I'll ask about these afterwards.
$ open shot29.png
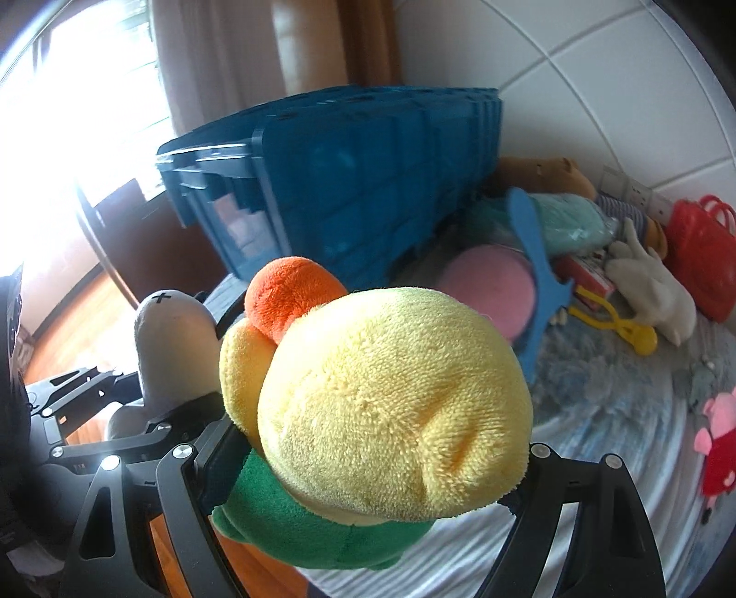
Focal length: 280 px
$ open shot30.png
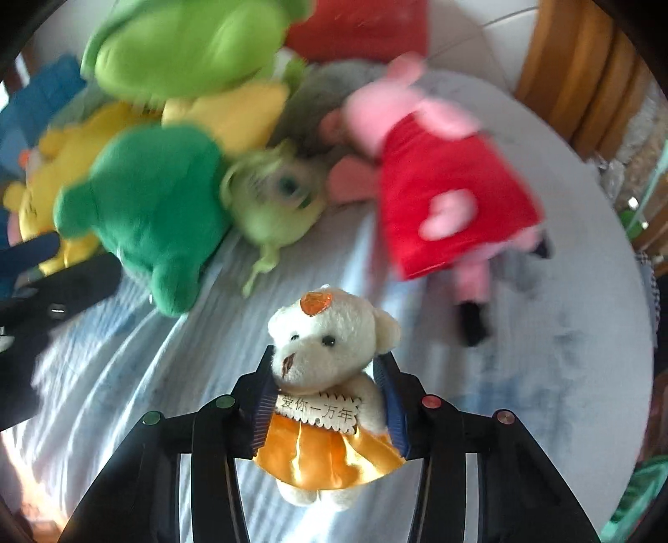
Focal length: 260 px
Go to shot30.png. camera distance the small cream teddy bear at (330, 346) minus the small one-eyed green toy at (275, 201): -0.07 m
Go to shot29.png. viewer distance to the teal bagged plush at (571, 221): 0.31 m
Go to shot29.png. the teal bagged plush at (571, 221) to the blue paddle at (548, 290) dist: 0.11 m
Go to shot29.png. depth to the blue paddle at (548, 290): 0.31 m
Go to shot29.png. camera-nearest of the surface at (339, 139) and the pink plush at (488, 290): The surface at (339, 139)
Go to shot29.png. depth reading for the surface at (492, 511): 0.22 m
